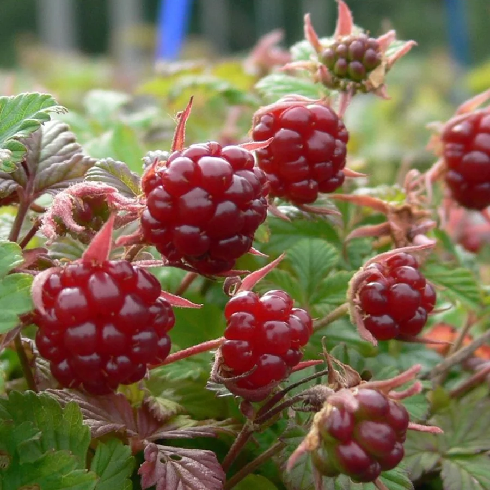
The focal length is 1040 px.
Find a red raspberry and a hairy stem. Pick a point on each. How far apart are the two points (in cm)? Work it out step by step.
Red raspberry: pixel (102, 324), depth: about 11.1 cm
Hairy stem: pixel (190, 351), depth: about 12.3 cm
Offset in the image plane: about 1.0 cm
Depth offset = 12.3 - 11.1 = 1.2 cm
Straight-line distance = sqrt(offset in the image plane^2 + depth offset^2) = sqrt(1.0^2 + 1.2^2) = 1.6 cm
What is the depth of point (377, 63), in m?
0.15
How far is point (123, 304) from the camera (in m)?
0.11
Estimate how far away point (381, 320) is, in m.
0.13
